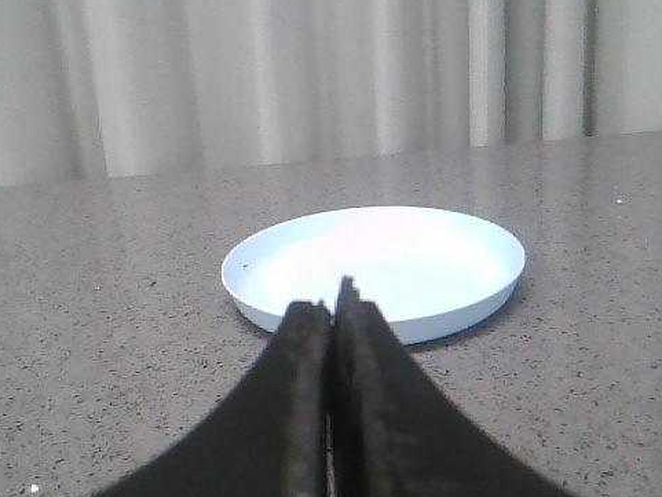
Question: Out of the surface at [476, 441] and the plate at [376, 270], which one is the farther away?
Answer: The plate at [376, 270].

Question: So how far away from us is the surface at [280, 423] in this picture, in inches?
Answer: 3.1 in.

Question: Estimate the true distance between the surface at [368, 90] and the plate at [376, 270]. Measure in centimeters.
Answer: 35.6 cm.

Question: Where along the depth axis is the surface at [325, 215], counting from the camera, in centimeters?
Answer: 50.1 cm.

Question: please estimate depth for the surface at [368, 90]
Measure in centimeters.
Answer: 74.4 cm.

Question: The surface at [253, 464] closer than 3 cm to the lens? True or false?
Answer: False.

